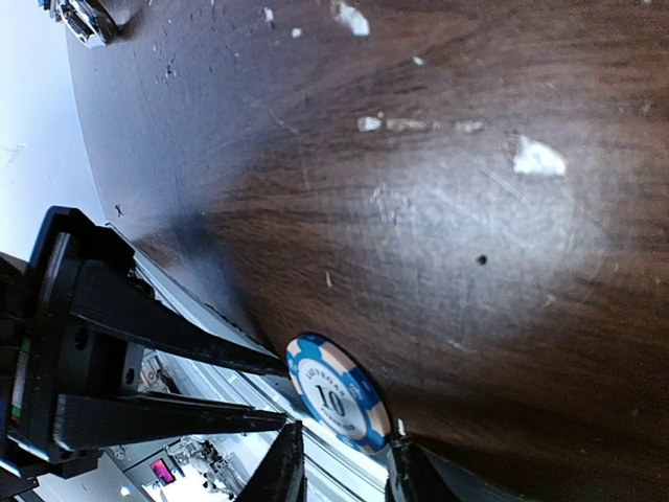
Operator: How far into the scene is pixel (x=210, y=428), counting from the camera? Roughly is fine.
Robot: 10 cm
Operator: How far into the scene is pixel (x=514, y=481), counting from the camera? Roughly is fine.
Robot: 6 cm
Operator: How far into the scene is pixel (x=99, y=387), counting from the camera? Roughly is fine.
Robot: 12 cm
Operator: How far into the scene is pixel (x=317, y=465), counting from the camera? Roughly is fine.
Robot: 14 cm
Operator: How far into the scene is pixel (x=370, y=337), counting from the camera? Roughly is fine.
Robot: 7 cm
